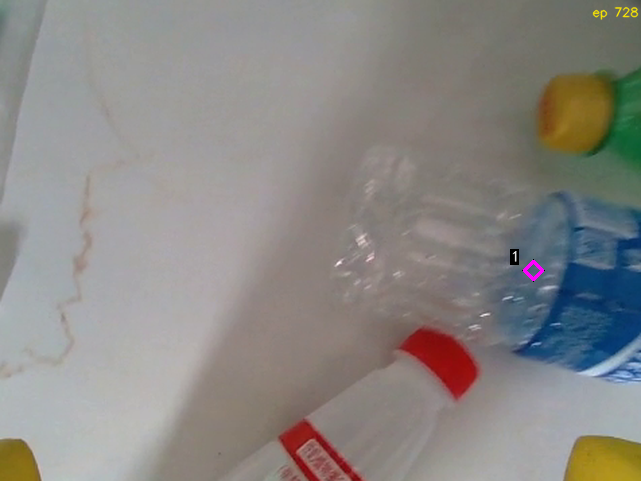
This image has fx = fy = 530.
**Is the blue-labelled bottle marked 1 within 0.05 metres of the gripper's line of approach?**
No

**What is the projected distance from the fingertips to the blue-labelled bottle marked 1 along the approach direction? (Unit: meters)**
0.090 metres

